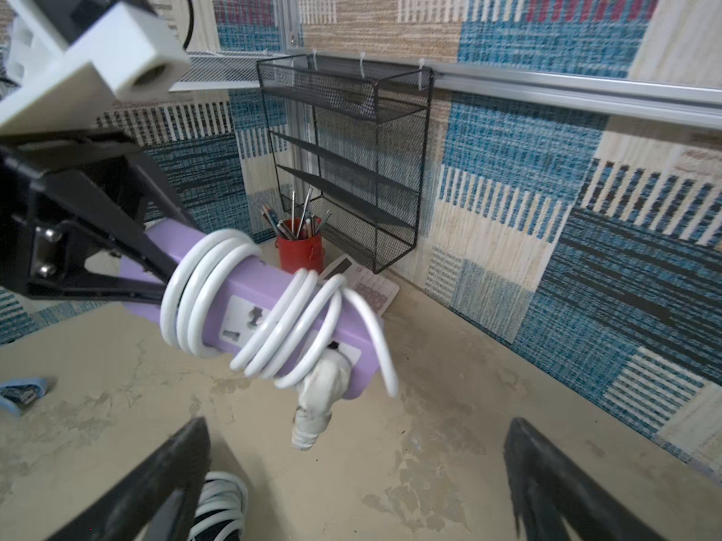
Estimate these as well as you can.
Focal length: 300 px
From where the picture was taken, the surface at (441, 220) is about 23.2 in away.
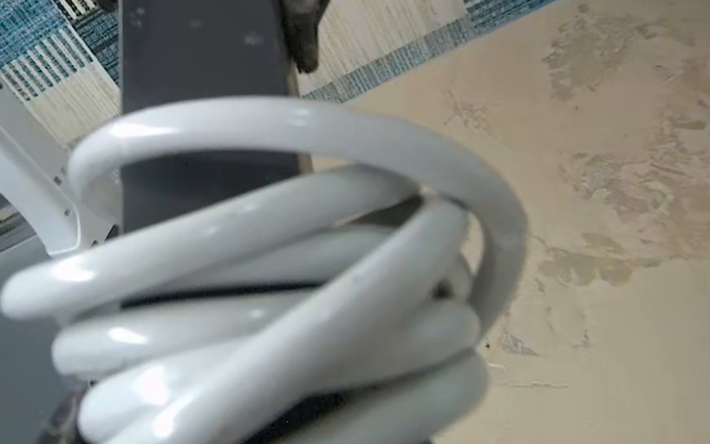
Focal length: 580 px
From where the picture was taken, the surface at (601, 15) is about 25.4 in away.
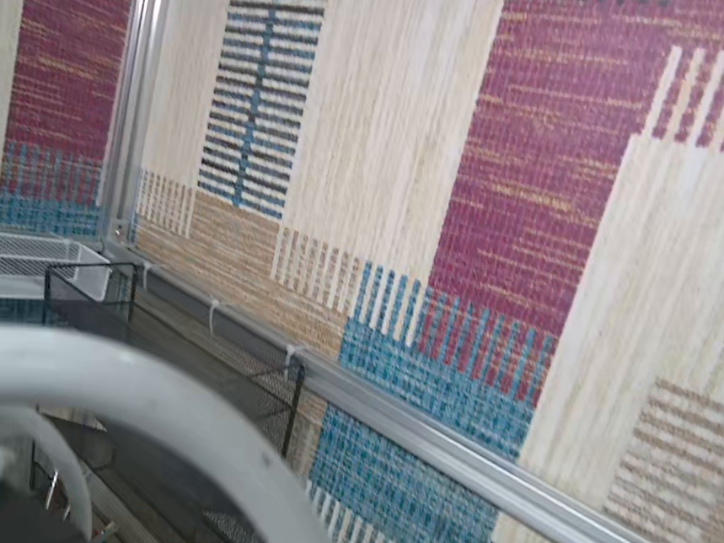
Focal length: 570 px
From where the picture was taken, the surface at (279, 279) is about 26.2 in away.
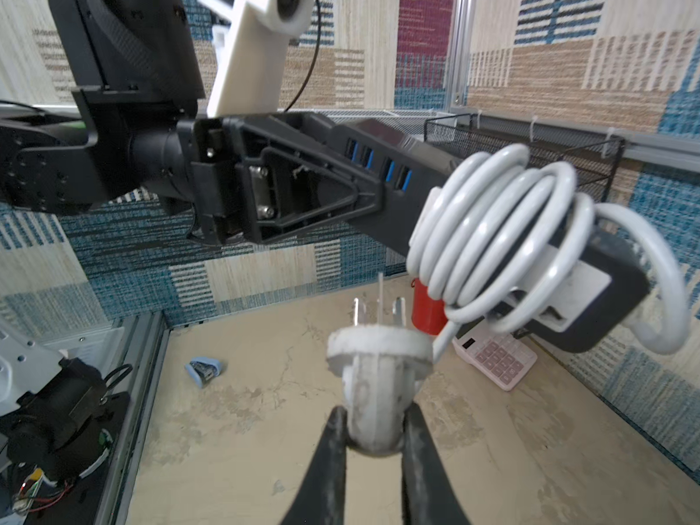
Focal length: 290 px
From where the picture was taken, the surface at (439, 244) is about 5.2 in away.
